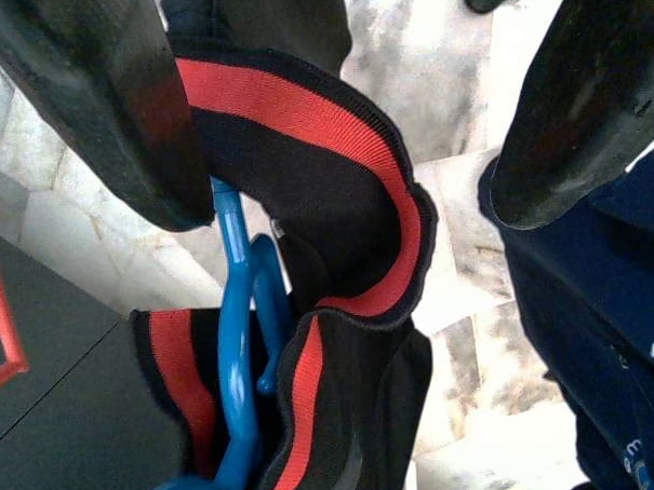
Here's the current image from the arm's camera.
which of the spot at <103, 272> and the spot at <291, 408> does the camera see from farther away The spot at <103, 272> is further away.
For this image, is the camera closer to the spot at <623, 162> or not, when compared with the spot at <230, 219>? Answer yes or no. Yes.
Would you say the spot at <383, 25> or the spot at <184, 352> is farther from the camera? The spot at <383, 25> is farther.
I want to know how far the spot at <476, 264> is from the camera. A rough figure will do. Its depth is about 897 millimetres.
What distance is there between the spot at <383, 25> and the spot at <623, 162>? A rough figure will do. About 745 millimetres apart.
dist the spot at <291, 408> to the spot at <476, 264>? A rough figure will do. The distance is about 853 millimetres.
